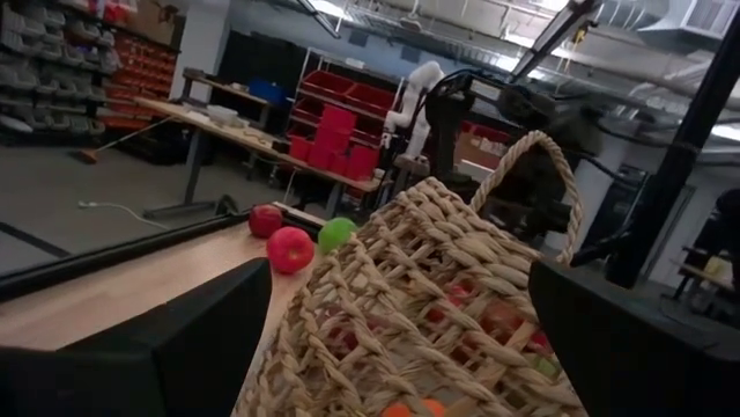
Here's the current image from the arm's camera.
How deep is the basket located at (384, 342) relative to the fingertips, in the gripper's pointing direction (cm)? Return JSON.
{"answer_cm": 4.9}

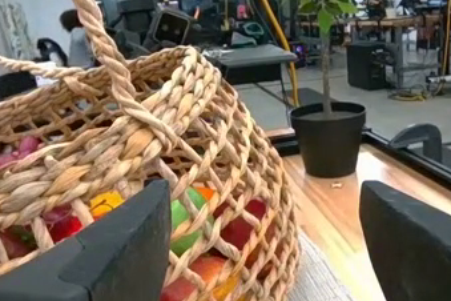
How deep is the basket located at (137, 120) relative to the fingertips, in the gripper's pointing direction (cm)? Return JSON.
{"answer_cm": 12.7}

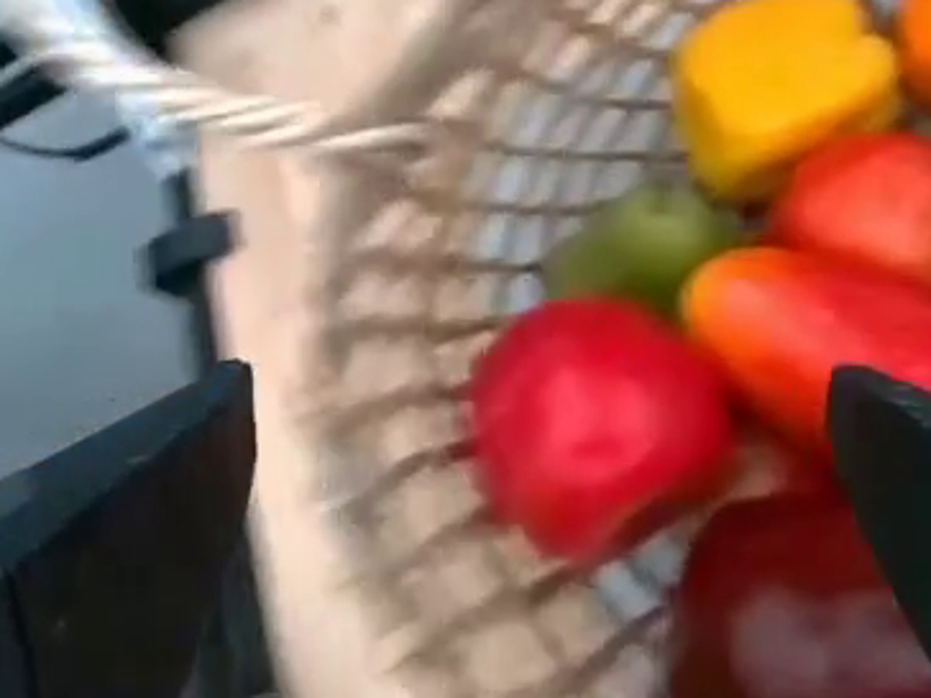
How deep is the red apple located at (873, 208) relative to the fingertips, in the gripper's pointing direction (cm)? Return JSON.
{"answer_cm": 15.2}

